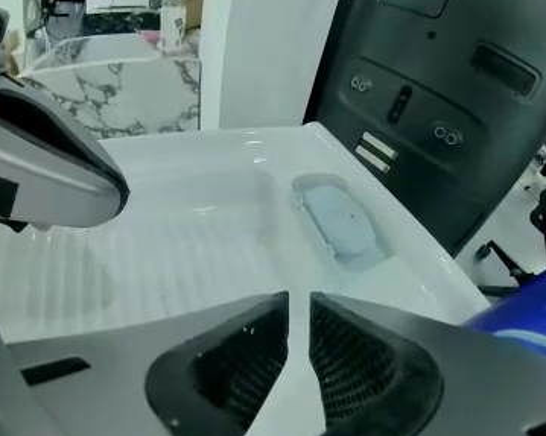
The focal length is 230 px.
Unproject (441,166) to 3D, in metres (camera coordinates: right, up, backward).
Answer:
(0.340, 0.097, -0.382)

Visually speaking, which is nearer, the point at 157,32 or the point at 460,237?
the point at 460,237

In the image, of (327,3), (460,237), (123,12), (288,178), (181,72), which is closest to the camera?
(288,178)

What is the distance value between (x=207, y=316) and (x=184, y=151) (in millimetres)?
239

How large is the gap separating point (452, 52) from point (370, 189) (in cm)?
32.7

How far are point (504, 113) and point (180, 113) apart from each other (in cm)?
75.8

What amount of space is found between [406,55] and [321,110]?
0.912 feet

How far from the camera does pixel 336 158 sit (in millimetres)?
299

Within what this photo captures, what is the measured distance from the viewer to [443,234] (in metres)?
0.452

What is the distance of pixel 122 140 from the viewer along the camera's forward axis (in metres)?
0.250

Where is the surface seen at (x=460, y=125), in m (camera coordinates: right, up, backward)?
(0.348, 0.165, -0.323)

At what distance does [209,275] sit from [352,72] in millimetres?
532

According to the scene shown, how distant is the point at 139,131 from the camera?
58.0 cm

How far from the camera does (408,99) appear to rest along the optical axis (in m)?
0.380

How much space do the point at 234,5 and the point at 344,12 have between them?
30.0 cm

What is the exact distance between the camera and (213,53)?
1.394 feet

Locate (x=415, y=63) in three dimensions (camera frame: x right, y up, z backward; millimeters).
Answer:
(277, 300, -334)

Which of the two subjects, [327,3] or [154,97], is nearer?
[327,3]

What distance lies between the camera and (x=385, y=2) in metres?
0.321

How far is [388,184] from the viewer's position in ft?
1.622

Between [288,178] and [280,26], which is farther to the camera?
[280,26]

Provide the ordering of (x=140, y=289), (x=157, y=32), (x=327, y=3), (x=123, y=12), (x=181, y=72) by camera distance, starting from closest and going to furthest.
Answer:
(x=140, y=289) < (x=327, y=3) < (x=181, y=72) < (x=157, y=32) < (x=123, y=12)

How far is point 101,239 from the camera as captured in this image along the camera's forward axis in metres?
0.228
